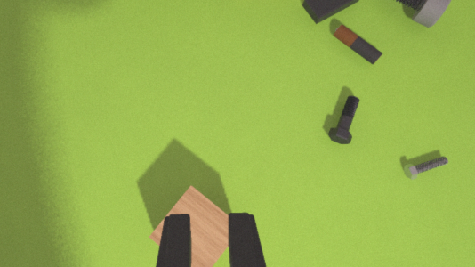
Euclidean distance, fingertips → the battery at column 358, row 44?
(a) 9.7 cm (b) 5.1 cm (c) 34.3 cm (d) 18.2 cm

(c)

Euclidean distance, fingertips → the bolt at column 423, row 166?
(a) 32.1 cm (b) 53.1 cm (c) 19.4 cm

(a)

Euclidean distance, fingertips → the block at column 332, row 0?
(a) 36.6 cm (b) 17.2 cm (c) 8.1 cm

(a)

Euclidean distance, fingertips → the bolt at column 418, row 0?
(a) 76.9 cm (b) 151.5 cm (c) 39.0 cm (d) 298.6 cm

(c)

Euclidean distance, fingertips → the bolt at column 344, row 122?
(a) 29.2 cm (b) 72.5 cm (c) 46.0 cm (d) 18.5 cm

(a)

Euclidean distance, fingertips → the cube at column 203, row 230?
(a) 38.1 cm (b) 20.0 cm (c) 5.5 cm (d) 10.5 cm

(b)

